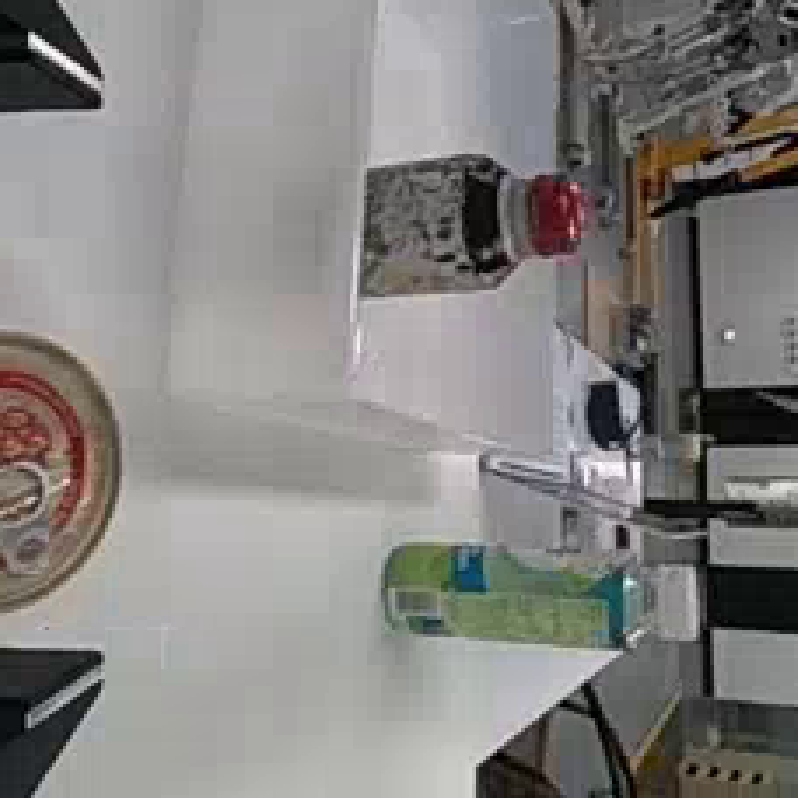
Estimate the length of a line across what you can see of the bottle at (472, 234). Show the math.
Physical span ≈ 6.2 cm
Opposite edges: (472, 155), (472, 288)
Apparent span = 288 − 155 = 133 px
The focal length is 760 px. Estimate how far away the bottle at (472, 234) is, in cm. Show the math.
Depth = focal length × physical span ÷ apparent span = 760 × 6.2 ÷ 133 = 35.4 cm
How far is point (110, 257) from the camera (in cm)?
28.0
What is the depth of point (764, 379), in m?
8.324
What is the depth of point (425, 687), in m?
0.507
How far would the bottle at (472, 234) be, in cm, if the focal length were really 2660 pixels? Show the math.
Depth = focal length × physical span ÷ apparent span = 2660 × 6.2 ÷ 133 = 124.0 cm
